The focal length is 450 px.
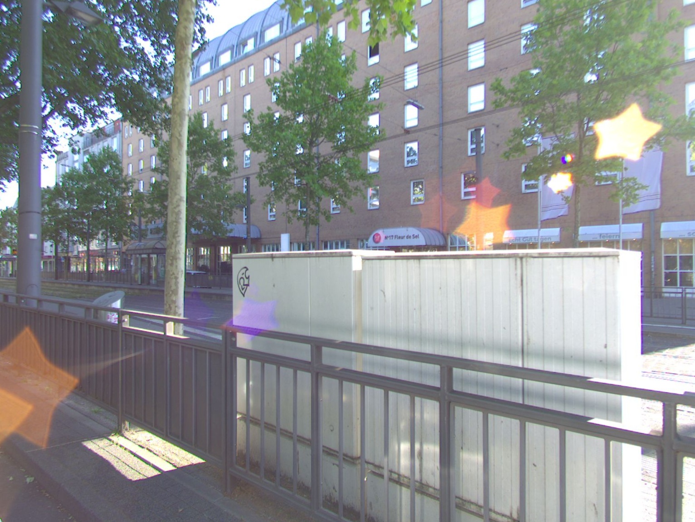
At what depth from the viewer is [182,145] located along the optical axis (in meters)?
4.10

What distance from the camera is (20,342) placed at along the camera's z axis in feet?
17.7

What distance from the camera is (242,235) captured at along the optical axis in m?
24.5

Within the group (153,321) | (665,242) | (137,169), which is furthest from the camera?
(137,169)

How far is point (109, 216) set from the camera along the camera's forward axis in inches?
1500

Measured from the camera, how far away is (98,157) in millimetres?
36881

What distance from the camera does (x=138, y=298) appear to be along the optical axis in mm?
23846

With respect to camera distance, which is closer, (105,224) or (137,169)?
(105,224)

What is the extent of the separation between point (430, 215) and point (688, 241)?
1406 cm

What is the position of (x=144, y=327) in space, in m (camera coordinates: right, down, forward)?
(-4.68, 1.49, 10.10)

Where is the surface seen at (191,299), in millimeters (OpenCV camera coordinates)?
(-8190, 1979, 23096)

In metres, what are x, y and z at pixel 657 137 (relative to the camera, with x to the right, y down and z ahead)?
(8.09, -3.15, 12.53)

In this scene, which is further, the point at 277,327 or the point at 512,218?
the point at 512,218

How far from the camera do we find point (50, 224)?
43.4 metres

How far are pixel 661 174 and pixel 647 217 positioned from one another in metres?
4.97

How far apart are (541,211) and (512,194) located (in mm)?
5753

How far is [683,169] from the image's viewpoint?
23.6 meters

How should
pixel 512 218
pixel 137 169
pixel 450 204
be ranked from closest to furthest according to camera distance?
pixel 512 218, pixel 450 204, pixel 137 169

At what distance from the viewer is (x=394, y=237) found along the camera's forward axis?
30634 millimetres

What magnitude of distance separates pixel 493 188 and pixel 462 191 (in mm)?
2168

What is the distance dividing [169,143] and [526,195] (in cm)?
2712

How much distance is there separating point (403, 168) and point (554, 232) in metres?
11.3
